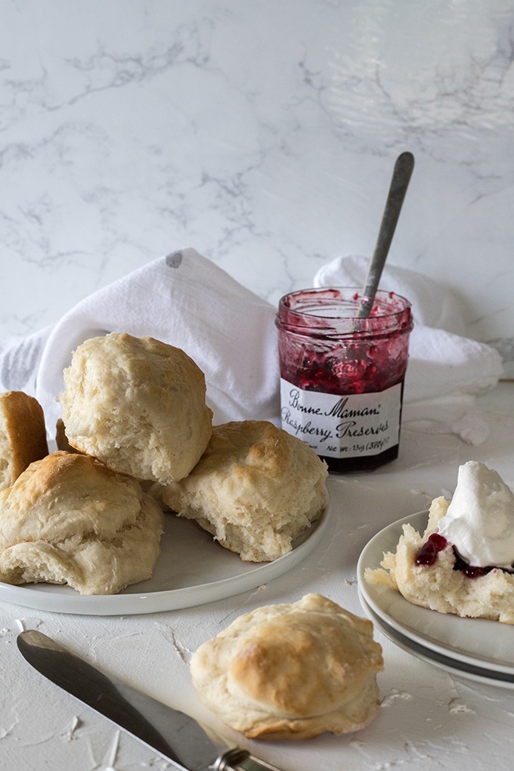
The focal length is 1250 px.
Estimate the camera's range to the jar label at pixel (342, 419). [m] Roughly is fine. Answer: Approximately 0.71 m.
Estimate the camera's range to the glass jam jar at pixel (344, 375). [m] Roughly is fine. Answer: Approximately 0.71 m.
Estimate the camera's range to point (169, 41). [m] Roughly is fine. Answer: Approximately 0.81 m.
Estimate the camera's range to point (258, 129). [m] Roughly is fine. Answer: Approximately 0.83 m.
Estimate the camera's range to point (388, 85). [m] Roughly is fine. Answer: Approximately 0.81 m.
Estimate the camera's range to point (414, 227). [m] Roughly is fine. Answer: Approximately 0.85 m.
